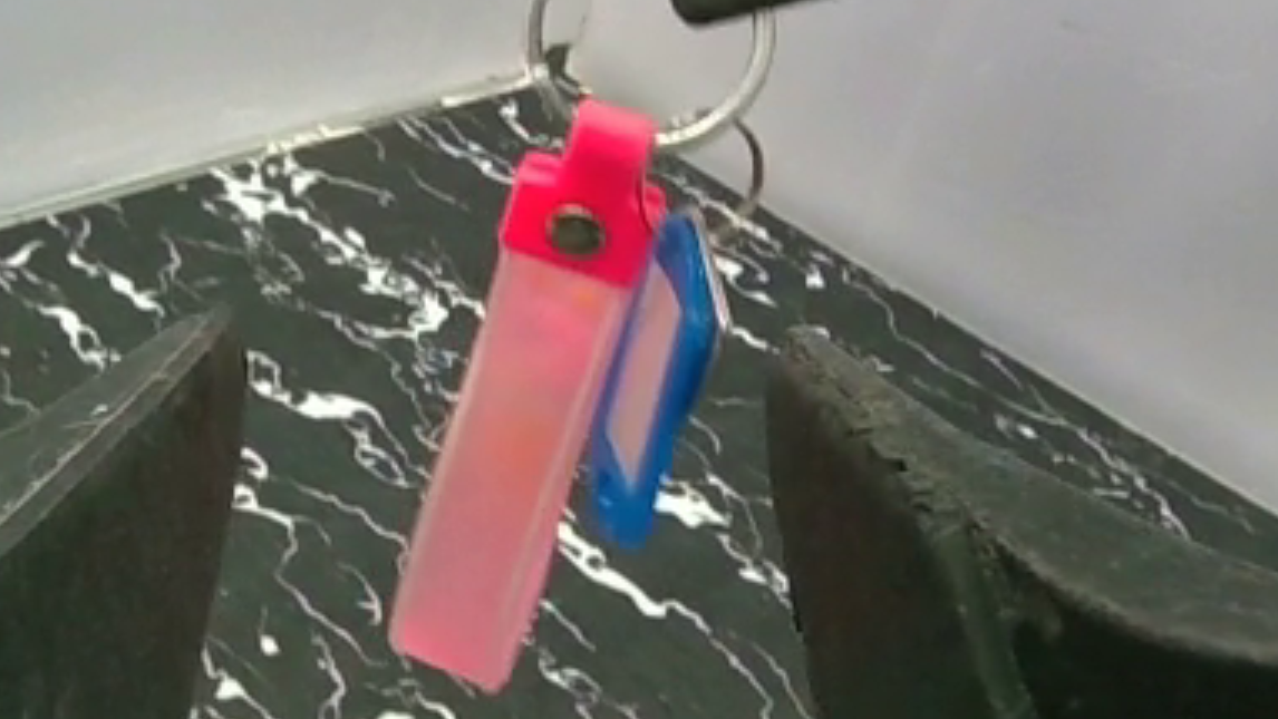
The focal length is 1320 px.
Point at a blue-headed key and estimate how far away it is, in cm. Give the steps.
Pixel: (657, 392)
Edge pixels: (612, 362), (698, 391)
Apparent size = √((698 - 612)² + (391 - 362)²) = 91 px
Real size ≈ 1.1 cm
Depth = focal length · real size / apparent size = 1320 · 1.1 / 91 = 16.0 cm
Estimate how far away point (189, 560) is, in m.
0.13
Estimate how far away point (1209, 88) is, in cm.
61.6
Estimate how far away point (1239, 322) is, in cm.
63.0
